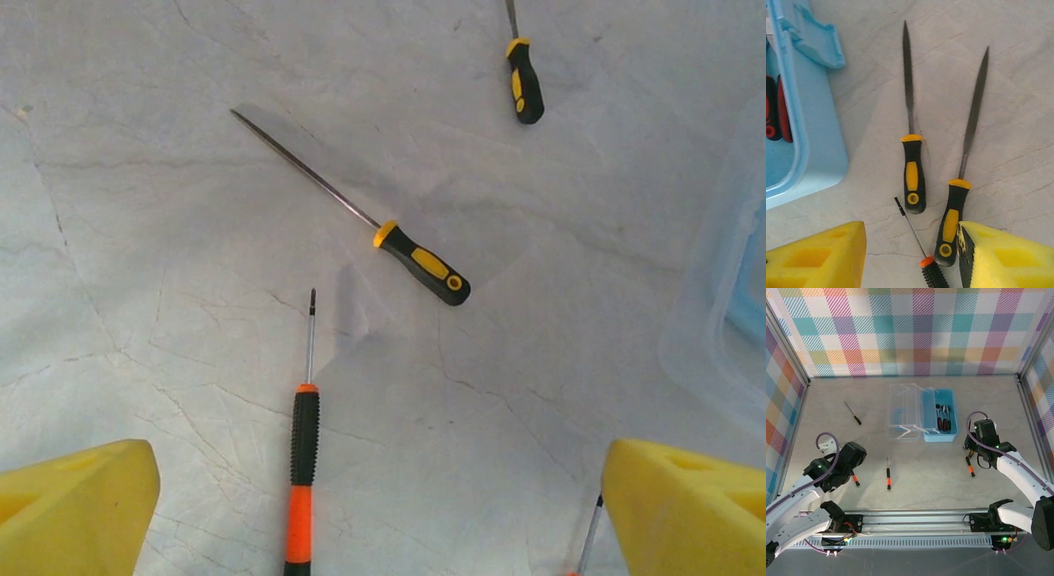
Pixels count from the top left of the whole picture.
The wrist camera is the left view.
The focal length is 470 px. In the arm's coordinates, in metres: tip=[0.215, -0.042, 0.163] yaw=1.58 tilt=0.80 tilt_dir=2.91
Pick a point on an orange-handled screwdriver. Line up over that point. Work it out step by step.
Orange-handled screwdriver: pixel (300, 479)
Going straight down, the gripper lands at: (306, 453)
Gap right in the picture ≈ -0.003 m
Gap up in the picture ≈ -0.011 m
Picture right, in the arm's axes = (cos(yaw), sin(yaw)) = (cos(1.58), sin(1.58)) = (-0.009, 1.000)
Picture up, in the arm's axes = (-sin(yaw), cos(yaw)) = (-1.000, -0.009)
Move = gap right * picture right + gap up * picture up = -0.003 * (-0.009, 1.000) + (-0.011) * (-1.000, -0.009) = (0.011, -0.003) m
Target = tip + move = (0.215, -0.042) + (0.011, -0.003) = (0.226, -0.045) m
Distance to move = sqrt(0.011^2 + (-0.003)^2) = 0.011 m
Lined up to begin with (within 0.02 m)? 0.011 < 0.02, so yes
